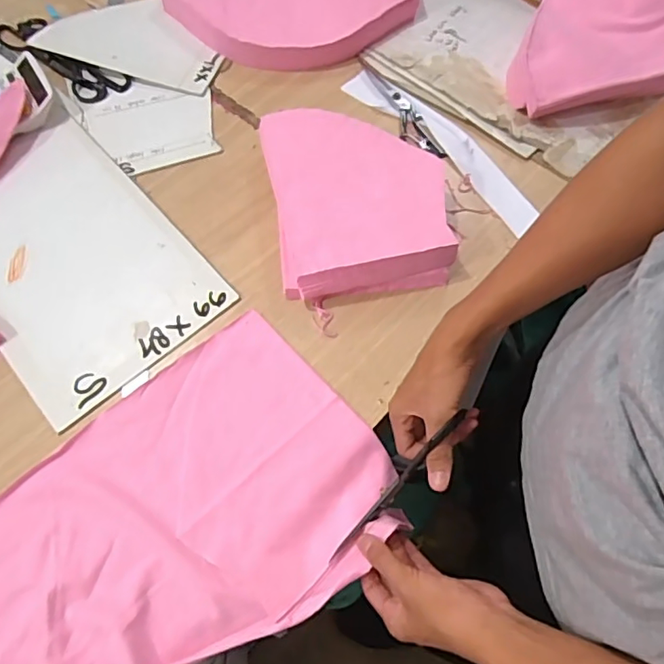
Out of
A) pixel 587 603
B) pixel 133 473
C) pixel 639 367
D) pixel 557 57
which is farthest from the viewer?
pixel 557 57

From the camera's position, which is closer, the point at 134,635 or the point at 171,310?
the point at 134,635

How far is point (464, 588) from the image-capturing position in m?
0.470

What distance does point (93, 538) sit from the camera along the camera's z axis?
1.740ft

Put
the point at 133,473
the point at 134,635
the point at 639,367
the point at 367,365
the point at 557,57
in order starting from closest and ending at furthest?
the point at 639,367 → the point at 134,635 → the point at 133,473 → the point at 367,365 → the point at 557,57

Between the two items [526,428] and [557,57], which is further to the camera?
[557,57]

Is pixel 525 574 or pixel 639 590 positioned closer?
pixel 639 590

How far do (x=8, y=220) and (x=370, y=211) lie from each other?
1.528ft

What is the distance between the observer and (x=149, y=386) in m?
0.585

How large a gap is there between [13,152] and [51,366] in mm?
347

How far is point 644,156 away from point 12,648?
25.97 inches

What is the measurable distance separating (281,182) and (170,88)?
29.0cm

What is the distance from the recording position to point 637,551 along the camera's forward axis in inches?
13.46

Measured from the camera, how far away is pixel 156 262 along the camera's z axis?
667mm

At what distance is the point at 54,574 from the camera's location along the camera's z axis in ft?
1.689

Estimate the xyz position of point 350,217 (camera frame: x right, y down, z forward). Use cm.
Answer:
(2.2, -14.2, 64.7)

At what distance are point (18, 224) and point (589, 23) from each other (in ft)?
2.761

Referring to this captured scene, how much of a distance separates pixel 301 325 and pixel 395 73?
0.460 metres

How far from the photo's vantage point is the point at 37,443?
0.565 metres

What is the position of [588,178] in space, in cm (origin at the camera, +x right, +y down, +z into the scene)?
(19.8, -11.9, 40.6)

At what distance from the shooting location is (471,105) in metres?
0.781

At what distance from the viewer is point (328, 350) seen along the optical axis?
62.3 centimetres

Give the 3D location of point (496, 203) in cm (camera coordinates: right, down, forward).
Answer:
(22.4, -17.6, 71.7)
